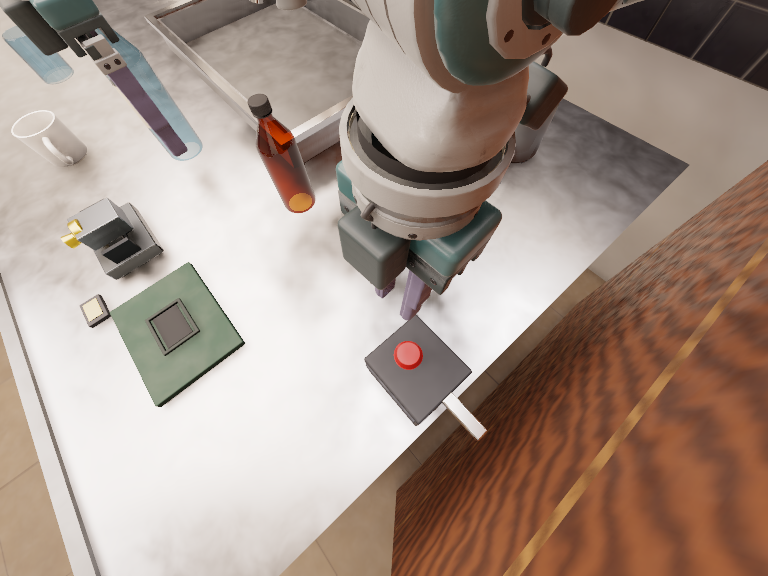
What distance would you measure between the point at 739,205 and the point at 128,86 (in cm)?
94.8

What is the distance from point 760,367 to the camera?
20.5 cm

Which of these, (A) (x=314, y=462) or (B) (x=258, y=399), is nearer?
(A) (x=314, y=462)

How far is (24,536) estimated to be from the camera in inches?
45.38

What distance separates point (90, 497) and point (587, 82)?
156.9 centimetres

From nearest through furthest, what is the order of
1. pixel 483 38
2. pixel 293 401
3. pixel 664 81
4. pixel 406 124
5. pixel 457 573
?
pixel 483 38 → pixel 406 124 → pixel 457 573 → pixel 293 401 → pixel 664 81

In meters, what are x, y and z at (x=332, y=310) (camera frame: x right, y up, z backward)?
(-0.082, -0.036, -0.493)

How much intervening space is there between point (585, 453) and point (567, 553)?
4.40 inches

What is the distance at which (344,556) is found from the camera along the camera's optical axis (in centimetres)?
108.4

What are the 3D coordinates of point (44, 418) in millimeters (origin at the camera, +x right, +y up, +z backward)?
(-477, -183, -436)

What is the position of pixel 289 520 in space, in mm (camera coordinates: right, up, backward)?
(-115, -282, -376)

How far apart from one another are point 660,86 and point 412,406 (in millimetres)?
1200

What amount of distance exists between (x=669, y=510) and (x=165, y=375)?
1.801 feet

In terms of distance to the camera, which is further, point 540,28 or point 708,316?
point 708,316

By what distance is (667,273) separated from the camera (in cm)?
59.0

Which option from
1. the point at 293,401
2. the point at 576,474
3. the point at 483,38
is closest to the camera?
the point at 483,38

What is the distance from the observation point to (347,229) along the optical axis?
14.6cm

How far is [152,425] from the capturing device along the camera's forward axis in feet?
1.414

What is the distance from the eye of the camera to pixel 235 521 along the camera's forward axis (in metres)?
0.379

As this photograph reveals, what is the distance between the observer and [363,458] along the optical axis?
401mm

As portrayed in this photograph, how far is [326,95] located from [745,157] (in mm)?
1153

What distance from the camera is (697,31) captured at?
69.2 centimetres

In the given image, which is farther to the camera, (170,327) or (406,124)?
(170,327)
